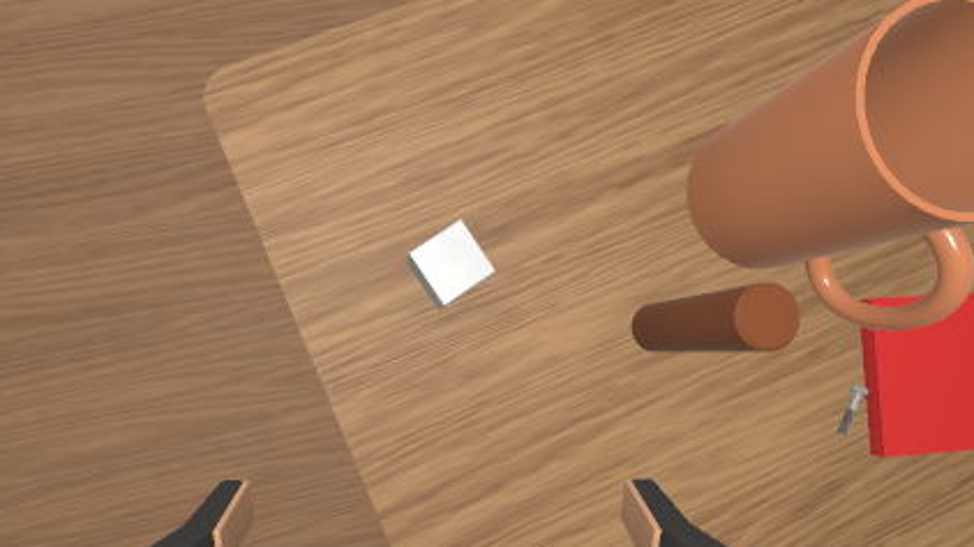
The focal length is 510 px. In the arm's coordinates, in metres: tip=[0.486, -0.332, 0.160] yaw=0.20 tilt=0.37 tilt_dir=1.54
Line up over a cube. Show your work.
Cube: at (448, 264)
Going straight down, the gripper lands at: (419, 437)
Offset right in the image ≈ 0.012 m
Offset up in the image ≈ 0.079 m
Image right, in the arm's axes = (cos(yaw), sin(yaw)) = (cos(0.20), sin(0.20)) = (0.980, 0.199)
Image up, in the arm's axes = (-sin(yaw), cos(yaw)) = (-0.199, 0.980)
Move = offset right * image right + offset up * image up = 0.012 * (0.980, 0.199) + 0.079 * (-0.199, 0.980) = (-0.004, 0.080) m
Target = tip + move = (0.486, -0.332) + (-0.004, 0.080) = (0.482, -0.252) m
Distance to move = sqrt((-0.004)^2 + 0.080^2) = 0.080 m
Already lined up (within 0.02 m)? 0.080 >= 0.02, so no
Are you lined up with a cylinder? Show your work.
Cylinder: at (721, 321)
Going straight down, the gripper lands at: (419, 437)
Offset right in the image ≈ 0.106 m
Offset up in the image ≈ 0.052 m
Image right, in the arm's axes = (cos(yaw), sin(yaw)) = (cos(0.20), sin(0.20)) = (0.980, 0.199)
Image up, in the arm's axes = (-sin(yaw), cos(yaw)) = (-0.199, 0.980)
Move = offset right * image right + offset up * image up = 0.106 * (0.980, 0.199) + 0.052 * (-0.199, 0.980) = (0.094, 0.072) m
Target = tip + move = (0.486, -0.332) + (0.094, 0.072) = (0.580, -0.260) m
Distance to move = sqrt(0.094^2 + 0.072^2) = 0.118 m
Lined up (within 0.02 m)? 0.118 >= 0.02, so no
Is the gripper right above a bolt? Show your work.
Bolt: at (852, 407)
Going straight down, the gripper lands at: (419, 437)
Offset right in the image ≈ 0.222 m
Offset up in the image ≈ 0.012 m
Image right, in the arm's axes = (cos(yaw), sin(yaw)) = (cos(0.20), sin(0.20)) = (0.980, 0.199)
Image up, in the arm's axes = (-sin(yaw), cos(yaw)) = (-0.199, 0.980)
Move = offset right * image right + offset up * image up = 0.222 * (0.980, 0.199) + 0.012 * (-0.199, 0.980) = (0.215, 0.056) m
Target = tip + move = (0.486, -0.332) + (0.215, 0.056) = (0.701, -0.276) m
Distance to move = sqrt(0.215^2 + 0.056^2) = 0.222 m
Lined up (within 0.02 m)? 0.222 >= 0.02, so no
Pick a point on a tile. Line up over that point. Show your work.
Tile: at (945, 379)
Going straight down, the gripper lands at: (419, 437)
Offset right in the image ≈ 0.271 m
Offset up in the image ≈ 0.026 m
Image right, in the arm's axes = (cos(yaw), sin(yaw)) = (cos(0.20), sin(0.20)) = (0.980, 0.199)
Image up, in the arm's axes = (-sin(yaw), cos(yaw)) = (-0.199, 0.980)
Move = offset right * image right + offset up * image up = 0.271 * (0.980, 0.199) + 0.026 * (-0.199, 0.980) = (0.260, 0.079) m
Target = tip + move = (0.486, -0.332) + (0.260, 0.079) = (0.746, -0.253) m
Distance to move = sqrt(0.260^2 + 0.079^2) = 0.272 m
Already lined up (within 0.02 m)? 0.272 >= 0.02, so no
